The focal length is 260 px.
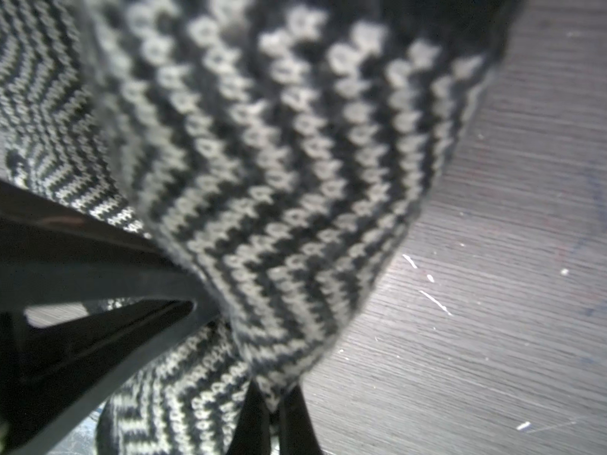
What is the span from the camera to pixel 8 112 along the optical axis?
0.13 metres

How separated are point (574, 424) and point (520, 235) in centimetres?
11.8

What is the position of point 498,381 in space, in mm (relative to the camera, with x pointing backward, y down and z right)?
(-149, 79, 107)

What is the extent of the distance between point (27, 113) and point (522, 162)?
0.784 ft

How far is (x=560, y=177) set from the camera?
10.5cm

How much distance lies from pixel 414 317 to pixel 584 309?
0.07 metres

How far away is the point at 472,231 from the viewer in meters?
0.12

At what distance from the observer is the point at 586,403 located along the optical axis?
0.474 feet

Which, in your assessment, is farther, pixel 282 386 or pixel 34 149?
pixel 34 149

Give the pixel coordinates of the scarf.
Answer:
(283, 177)

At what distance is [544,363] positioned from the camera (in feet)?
0.46

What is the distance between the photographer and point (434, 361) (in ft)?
0.50

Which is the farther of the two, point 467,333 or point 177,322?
point 467,333

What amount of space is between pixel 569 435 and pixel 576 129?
16.2cm

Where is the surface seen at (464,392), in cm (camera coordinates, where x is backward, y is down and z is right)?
(-15.7, 9.1, 9.4)

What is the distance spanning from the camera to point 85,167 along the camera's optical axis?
0.14 m

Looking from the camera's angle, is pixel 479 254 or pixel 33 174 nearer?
pixel 479 254

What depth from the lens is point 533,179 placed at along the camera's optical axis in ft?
0.35
